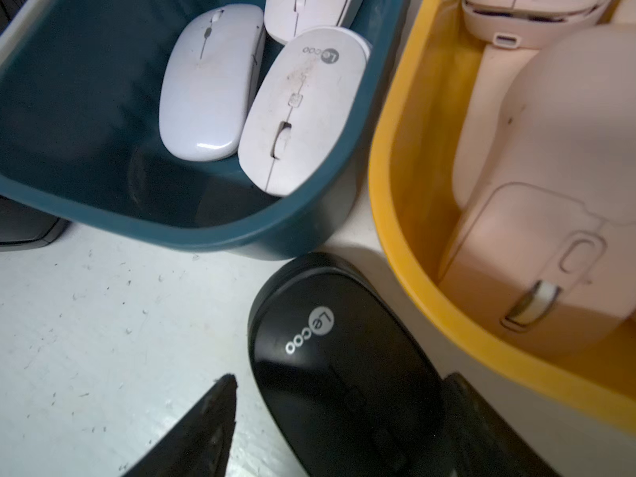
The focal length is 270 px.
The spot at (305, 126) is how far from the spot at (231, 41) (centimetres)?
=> 8.0 centimetres
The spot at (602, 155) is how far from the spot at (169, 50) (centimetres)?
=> 23.2 centimetres
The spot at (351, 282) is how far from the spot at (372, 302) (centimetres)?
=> 1.0 centimetres
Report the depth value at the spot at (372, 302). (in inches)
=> 4.0 inches
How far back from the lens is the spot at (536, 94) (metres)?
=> 0.081 metres
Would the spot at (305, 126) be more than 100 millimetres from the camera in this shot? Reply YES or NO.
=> YES
